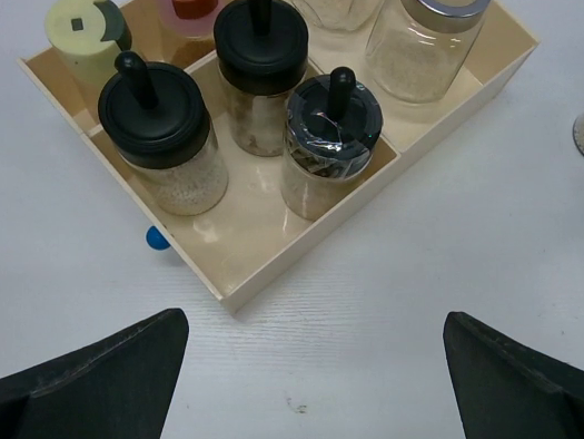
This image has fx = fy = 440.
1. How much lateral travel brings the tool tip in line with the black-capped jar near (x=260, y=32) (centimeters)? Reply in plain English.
Measured sideways from the fingers, the position of the black-capped jar near (x=260, y=32) is 4.0 centimeters left.
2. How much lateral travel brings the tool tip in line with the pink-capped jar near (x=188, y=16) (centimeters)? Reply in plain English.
Measured sideways from the fingers, the position of the pink-capped jar near (x=188, y=16) is 9.2 centimeters left.
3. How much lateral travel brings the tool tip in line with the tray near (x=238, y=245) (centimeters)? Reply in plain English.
Measured sideways from the fingers, the position of the tray near (x=238, y=245) is 7.0 centimeters left.
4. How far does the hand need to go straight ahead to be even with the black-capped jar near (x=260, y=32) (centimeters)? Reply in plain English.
The approach depth from the fingertips to the black-capped jar near (x=260, y=32) is about 20.3 centimeters.
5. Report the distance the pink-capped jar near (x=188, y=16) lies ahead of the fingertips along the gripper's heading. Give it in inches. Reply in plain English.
The pink-capped jar near (x=188, y=16) lies ahead of the gripper tips, along the gripper axis, by 9.2 inches.
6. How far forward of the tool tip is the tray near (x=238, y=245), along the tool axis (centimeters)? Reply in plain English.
Ignoring sideways offset, the tray near (x=238, y=245) is ahead of the fingertips along the gripper's axis by 15.7 centimeters.
